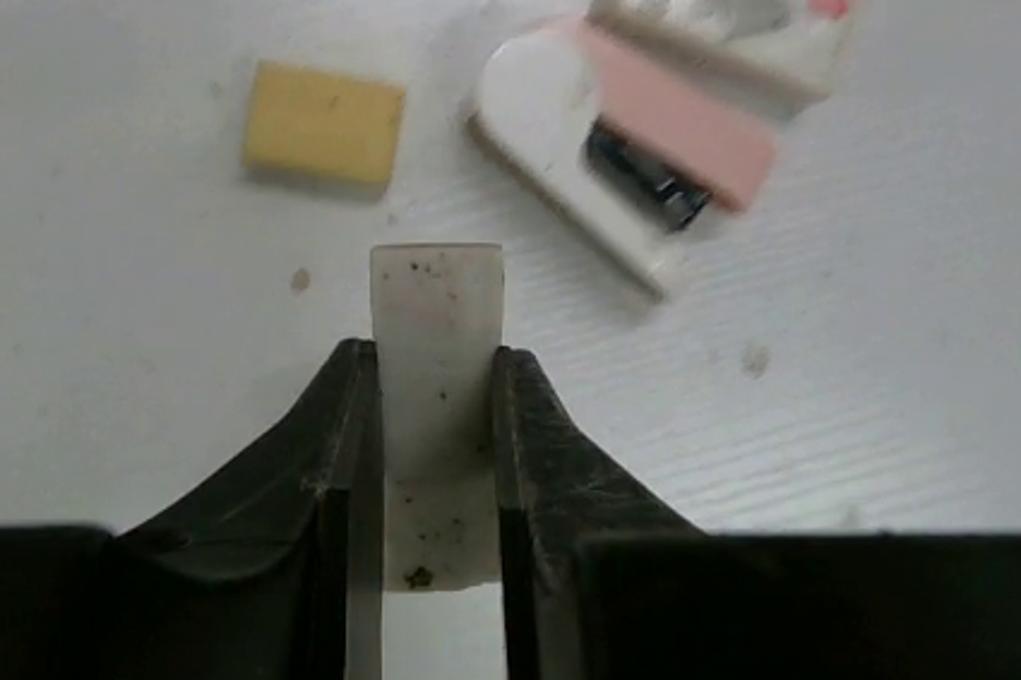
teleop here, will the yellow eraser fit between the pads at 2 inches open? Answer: yes
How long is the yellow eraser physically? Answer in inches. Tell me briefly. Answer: Looks like 1.3 inches.
